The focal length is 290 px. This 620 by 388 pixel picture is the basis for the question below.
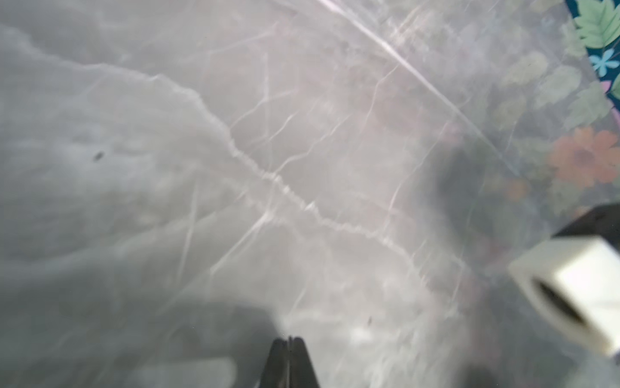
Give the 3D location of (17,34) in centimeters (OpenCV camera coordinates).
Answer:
(-9.1, -4.7, 8.3)

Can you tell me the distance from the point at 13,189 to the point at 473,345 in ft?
0.647

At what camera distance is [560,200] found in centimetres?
25.6

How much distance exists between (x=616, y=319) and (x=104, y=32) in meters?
0.191

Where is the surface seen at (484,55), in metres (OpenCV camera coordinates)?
(0.148, -0.111, 0.255)

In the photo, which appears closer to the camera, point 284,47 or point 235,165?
point 235,165

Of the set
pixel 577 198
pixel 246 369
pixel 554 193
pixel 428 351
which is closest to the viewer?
pixel 246 369

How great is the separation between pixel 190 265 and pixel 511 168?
23.6 cm

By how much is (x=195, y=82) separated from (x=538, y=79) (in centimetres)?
34.7

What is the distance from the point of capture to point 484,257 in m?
0.178

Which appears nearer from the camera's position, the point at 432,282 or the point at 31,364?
the point at 31,364

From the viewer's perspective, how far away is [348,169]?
0.139 metres

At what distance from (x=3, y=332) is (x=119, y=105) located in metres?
0.067

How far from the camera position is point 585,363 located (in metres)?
0.205

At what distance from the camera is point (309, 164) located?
0.129 meters

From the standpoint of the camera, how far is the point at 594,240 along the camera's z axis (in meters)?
0.101

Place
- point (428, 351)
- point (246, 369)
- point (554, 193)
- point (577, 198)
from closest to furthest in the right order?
point (246, 369) < point (428, 351) < point (554, 193) < point (577, 198)

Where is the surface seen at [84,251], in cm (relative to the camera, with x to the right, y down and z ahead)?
(-6.5, 1.6, 7.9)

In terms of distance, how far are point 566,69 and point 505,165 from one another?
9.57 inches

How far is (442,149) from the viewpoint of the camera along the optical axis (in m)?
0.184

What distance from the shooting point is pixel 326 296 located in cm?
11.7

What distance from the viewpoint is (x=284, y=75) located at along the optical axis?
134 mm

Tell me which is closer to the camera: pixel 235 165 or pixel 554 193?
pixel 235 165
